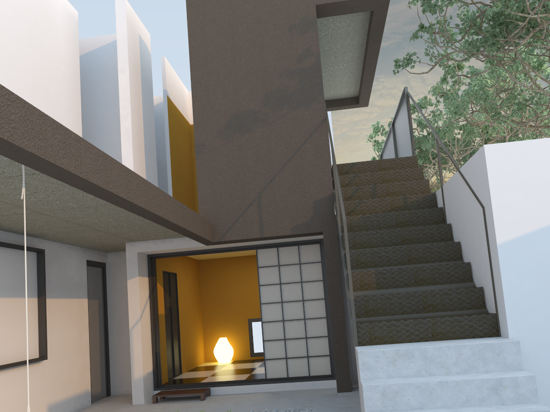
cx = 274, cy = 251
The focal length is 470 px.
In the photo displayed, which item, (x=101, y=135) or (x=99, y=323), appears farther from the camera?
(x=101, y=135)

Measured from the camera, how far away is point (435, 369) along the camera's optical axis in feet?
11.3

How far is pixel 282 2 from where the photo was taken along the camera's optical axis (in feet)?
20.8

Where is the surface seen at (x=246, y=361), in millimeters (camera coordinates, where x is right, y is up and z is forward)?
(-548, -2119, 9036)

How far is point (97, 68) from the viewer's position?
7.78 m

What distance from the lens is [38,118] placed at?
247 cm

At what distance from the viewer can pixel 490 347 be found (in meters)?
3.43

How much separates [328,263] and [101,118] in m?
4.54

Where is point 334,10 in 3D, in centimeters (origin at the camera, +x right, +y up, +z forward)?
(81, 326, 643)

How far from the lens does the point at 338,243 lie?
627cm

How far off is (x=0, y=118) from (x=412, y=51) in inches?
732

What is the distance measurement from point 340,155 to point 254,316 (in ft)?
35.6

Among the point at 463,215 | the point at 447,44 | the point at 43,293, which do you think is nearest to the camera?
the point at 463,215

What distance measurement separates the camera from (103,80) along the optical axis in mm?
7744

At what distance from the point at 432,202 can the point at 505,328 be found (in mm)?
2086

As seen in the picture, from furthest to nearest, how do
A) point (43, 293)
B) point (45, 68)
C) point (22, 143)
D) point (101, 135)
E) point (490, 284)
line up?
point (101, 135) → point (45, 68) → point (43, 293) → point (490, 284) → point (22, 143)

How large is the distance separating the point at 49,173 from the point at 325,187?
12.5 ft

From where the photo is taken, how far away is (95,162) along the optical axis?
3062 millimetres

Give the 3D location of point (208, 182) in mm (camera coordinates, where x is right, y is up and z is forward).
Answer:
(-873, 897, 6191)

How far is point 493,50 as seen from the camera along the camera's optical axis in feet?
19.9

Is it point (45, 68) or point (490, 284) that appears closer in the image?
point (490, 284)

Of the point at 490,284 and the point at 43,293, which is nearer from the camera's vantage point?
the point at 490,284

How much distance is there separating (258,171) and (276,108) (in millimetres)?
866
